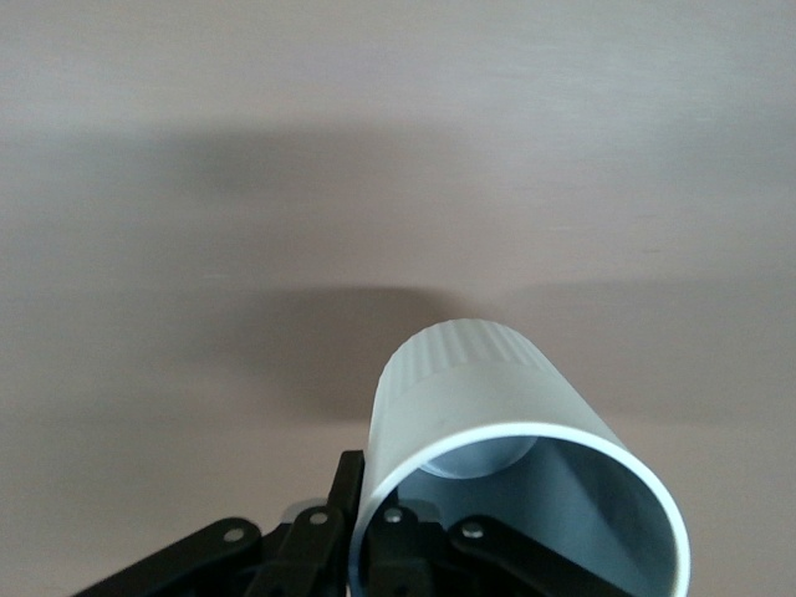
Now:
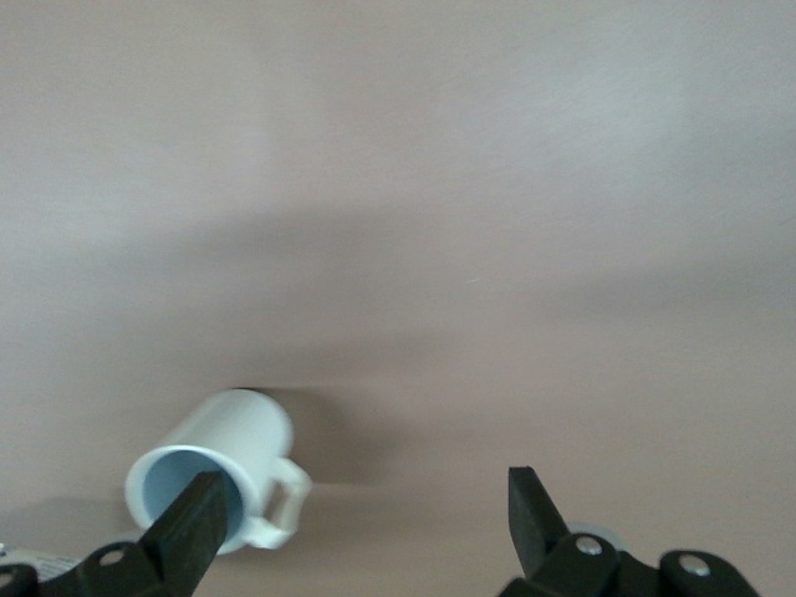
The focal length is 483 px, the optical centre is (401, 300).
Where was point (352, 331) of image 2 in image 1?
[65, 318]
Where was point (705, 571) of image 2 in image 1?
on the gripper
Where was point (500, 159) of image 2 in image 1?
[267, 98]
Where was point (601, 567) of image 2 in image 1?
on the gripper
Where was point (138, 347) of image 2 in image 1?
out of view
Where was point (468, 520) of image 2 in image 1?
hidden
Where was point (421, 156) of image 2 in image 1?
[148, 75]
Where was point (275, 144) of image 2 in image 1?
out of view
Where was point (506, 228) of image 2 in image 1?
[276, 202]
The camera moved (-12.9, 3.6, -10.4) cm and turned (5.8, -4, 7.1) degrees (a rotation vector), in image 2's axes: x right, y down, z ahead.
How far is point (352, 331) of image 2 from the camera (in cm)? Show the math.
Match in image 1: (65, 318)
Lens distortion: small
Corrected for the turn = (65, 318) rotated by (-5.8, 4, -7.1) degrees = (116, 404)
Parallax in x = 116 - 352 = -236 px
Pixels from centre = 116 - 401 = -285 px
Depth = (focal length · move right - pixels from centre · move ahead) / parallax = (483 · (-12.9) - (-285) · (-10.4)) / (-236) = (-6230.7 - 2964) / (-236) = -9194.7 / (-236) = 39.0 cm
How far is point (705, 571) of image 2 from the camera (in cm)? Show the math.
Match in image 1: it moves with the camera, so can't triangulate
Depth ≈ 9.2 cm
